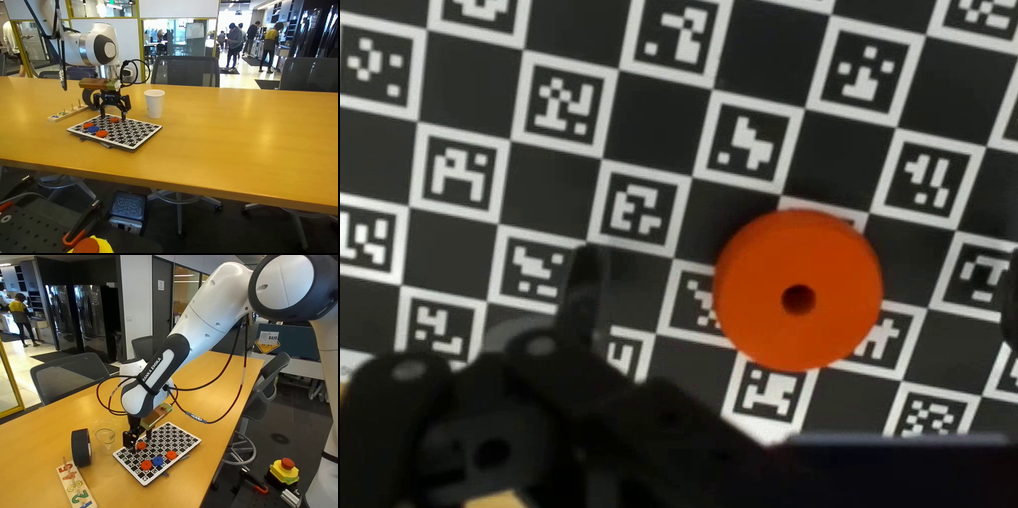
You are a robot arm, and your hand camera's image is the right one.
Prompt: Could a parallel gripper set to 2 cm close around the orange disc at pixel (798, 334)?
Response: No

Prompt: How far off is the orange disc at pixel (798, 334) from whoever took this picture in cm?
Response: 16.0

